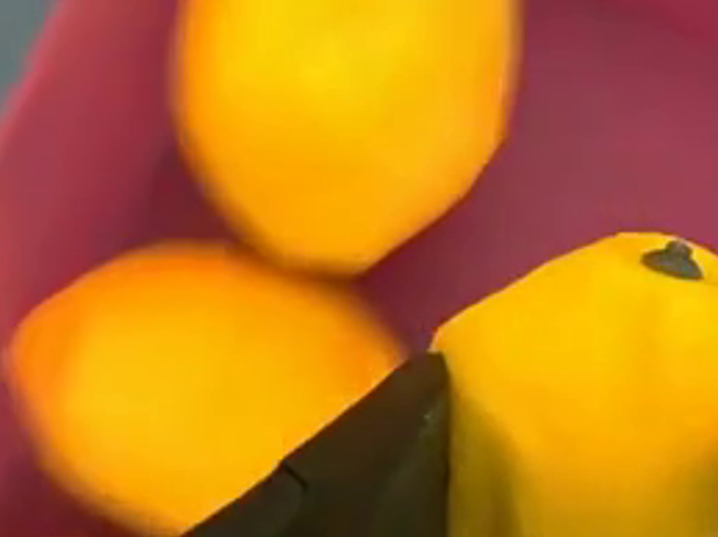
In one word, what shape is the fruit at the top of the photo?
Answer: Oval
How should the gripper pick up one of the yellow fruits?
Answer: Close on it gently around its middle so the skin doesn't get bruised.
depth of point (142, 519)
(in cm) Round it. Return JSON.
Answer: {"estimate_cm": 17}
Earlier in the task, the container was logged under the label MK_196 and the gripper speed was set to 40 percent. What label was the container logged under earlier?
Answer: The container was logged under the label MK_196.
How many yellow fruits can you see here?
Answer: Three fruits
